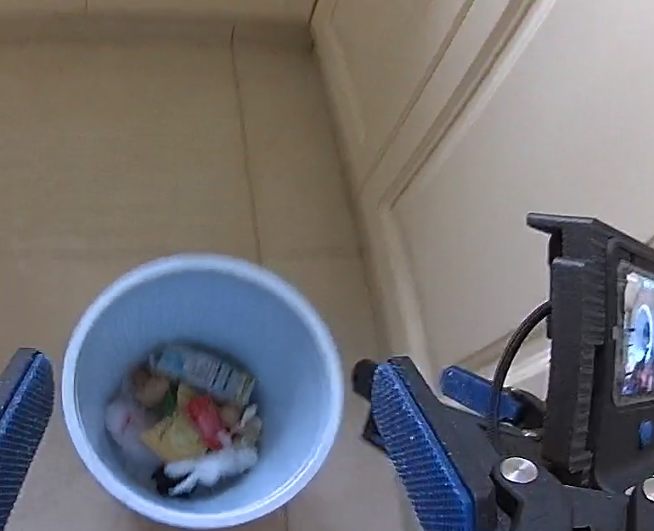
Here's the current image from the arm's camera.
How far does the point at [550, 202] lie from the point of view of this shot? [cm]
46 cm
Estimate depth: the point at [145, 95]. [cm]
88 cm
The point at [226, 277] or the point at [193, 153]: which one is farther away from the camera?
The point at [193, 153]
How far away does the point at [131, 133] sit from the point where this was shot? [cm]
84 cm
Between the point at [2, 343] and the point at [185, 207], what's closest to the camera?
The point at [2, 343]
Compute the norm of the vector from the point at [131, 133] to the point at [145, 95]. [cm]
9 cm
